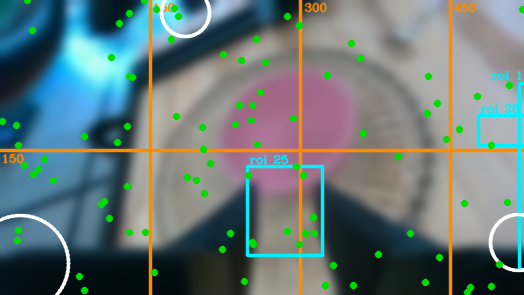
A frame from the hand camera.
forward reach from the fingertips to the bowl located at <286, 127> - 24.3 centimeters.
